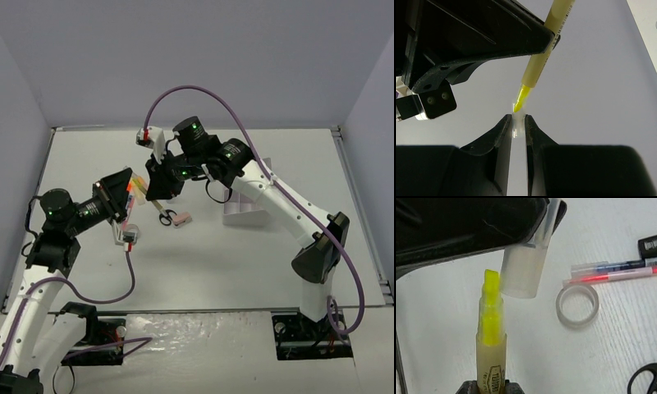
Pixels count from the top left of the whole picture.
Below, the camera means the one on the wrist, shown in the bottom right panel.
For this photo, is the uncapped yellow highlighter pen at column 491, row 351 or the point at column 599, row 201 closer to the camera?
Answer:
uncapped yellow highlighter pen at column 491, row 351
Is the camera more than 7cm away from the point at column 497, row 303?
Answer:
yes
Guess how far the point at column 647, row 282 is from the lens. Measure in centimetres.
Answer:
42.6
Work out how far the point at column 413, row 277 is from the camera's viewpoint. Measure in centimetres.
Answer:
49.1
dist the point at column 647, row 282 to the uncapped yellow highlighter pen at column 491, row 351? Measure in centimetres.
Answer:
34.2
